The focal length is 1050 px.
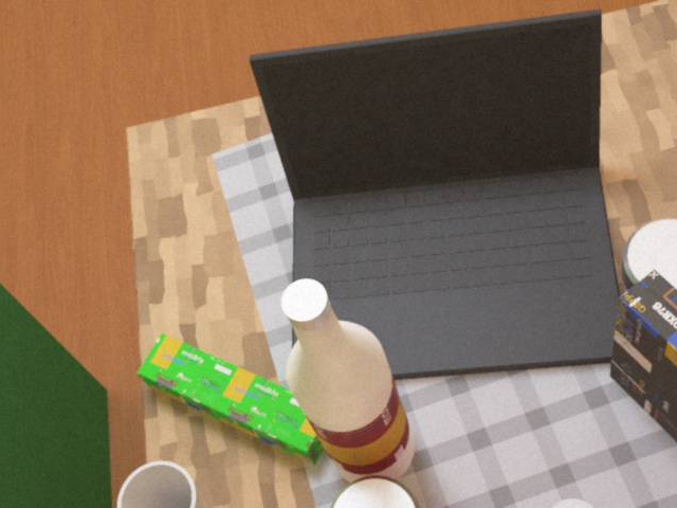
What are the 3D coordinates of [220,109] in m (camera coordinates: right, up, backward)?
(-0.131, 0.160, -1.168)

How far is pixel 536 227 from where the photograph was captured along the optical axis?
1012mm

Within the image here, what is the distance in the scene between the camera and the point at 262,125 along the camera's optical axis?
3.762 ft

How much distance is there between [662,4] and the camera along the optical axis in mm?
1128

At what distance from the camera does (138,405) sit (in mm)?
1765

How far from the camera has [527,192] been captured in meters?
1.03

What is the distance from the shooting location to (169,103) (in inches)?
81.46

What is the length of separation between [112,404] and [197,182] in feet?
2.50

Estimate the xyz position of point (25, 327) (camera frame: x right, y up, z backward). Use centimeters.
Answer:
(-44.6, -10.5, -149.8)

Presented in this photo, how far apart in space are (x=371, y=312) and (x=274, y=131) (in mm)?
196

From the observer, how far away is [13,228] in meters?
1.99

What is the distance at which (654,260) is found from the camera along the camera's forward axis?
0.95 meters

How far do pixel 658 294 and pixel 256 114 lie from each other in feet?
1.71

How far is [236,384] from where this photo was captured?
3.156 feet

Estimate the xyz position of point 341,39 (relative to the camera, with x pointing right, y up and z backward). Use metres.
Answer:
(0.005, 0.421, -2.069)

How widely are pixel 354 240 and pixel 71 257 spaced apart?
3.372 ft

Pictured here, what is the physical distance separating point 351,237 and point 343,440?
0.28m

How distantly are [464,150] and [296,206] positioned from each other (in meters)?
0.18
